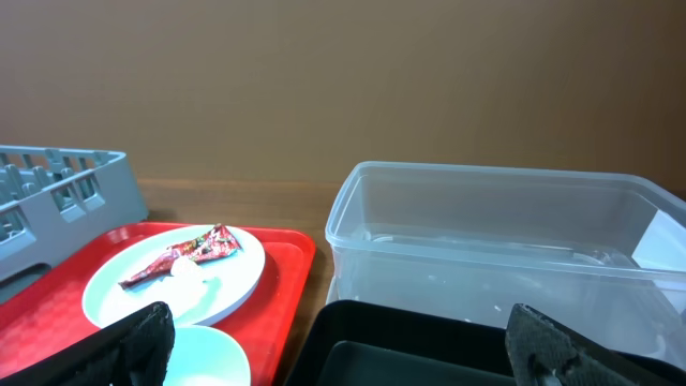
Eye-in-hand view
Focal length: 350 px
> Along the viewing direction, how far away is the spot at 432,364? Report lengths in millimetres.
Roughly 289 millimetres from the viewpoint.
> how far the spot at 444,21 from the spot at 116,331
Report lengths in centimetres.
The distance is about 55.2 centimetres.
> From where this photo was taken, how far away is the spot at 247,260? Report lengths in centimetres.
Roughly 41.1 centimetres.
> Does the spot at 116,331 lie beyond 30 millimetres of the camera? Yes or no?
yes
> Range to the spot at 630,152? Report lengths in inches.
Looks like 21.6 inches.
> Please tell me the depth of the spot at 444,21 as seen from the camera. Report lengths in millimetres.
Approximately 506 millimetres.
